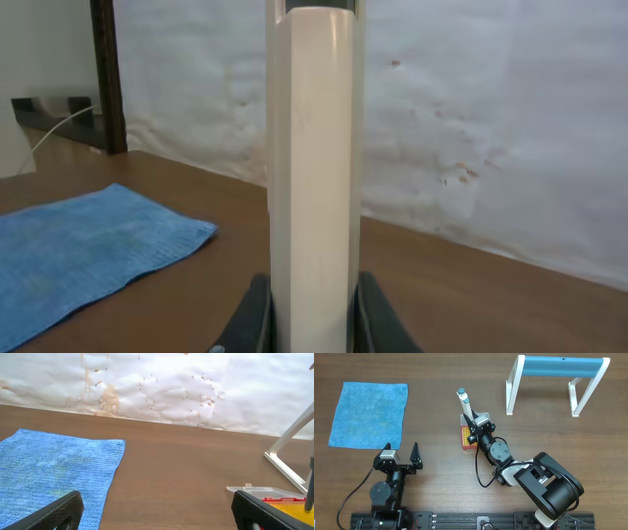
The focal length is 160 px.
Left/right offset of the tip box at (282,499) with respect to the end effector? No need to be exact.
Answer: Right 21 cm.
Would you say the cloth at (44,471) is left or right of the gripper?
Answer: Left.
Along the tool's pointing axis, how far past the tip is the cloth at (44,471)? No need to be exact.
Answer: 18 cm.
